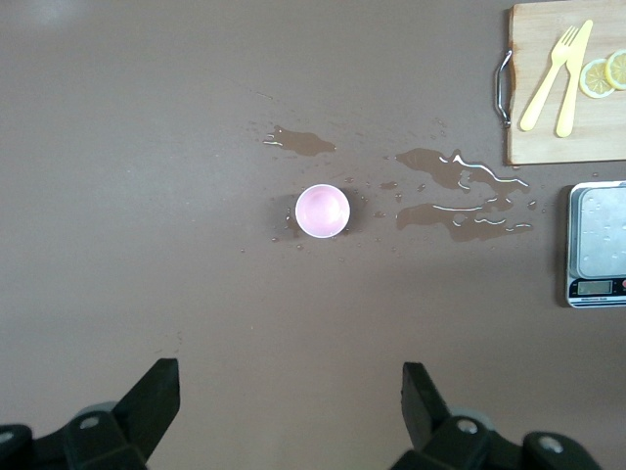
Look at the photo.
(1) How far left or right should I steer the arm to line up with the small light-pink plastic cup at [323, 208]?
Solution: 0.8 in to the right
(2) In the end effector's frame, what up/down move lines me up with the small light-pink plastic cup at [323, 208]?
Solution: 2.9 in up
